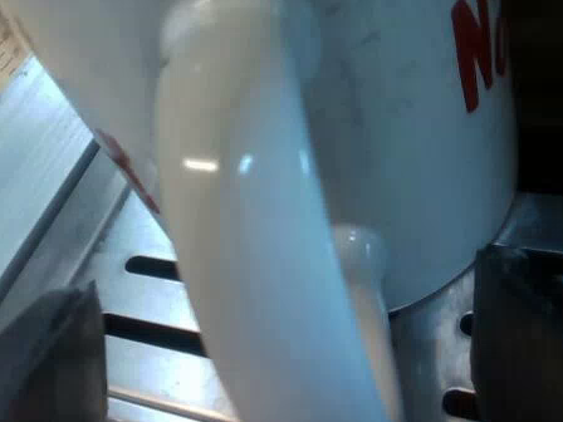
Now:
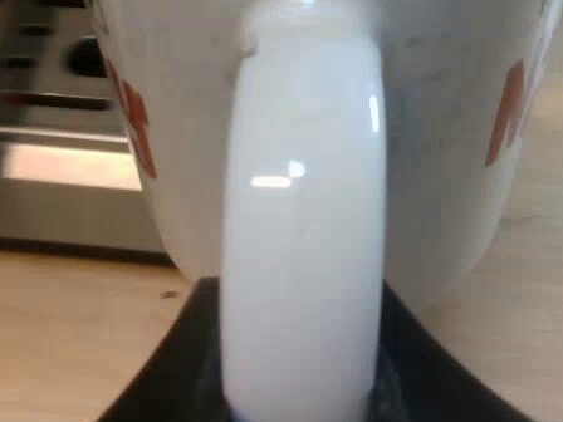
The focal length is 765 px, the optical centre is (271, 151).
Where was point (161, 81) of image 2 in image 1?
moved
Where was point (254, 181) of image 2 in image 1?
moved
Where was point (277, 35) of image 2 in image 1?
moved
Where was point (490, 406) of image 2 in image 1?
on the gripper
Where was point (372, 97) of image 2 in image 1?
moved
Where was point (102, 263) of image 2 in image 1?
out of view
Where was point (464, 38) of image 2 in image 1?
moved
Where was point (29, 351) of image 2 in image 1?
out of view
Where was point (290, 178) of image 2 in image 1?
moved
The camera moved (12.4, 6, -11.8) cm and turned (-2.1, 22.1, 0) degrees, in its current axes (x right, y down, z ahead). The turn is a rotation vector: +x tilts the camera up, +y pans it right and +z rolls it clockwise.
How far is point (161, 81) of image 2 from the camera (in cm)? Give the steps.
In image 1: it moved, so can't triangulate
Estimated depth ≈ 10.7 cm
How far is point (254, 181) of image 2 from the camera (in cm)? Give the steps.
In image 1: it moved, so can't triangulate
Estimated depth ≈ 7.3 cm
